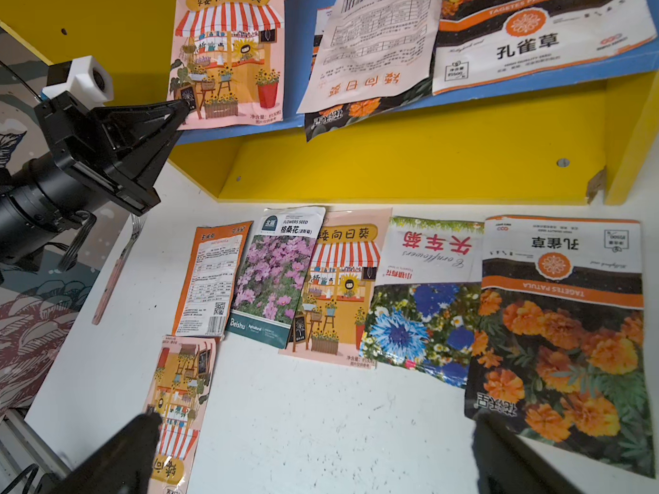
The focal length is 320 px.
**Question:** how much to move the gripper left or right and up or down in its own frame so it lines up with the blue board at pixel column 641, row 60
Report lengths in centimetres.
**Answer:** 17.8 cm to the right; 9.5 cm up

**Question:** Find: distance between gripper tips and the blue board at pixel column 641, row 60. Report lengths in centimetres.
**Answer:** 24.3 cm

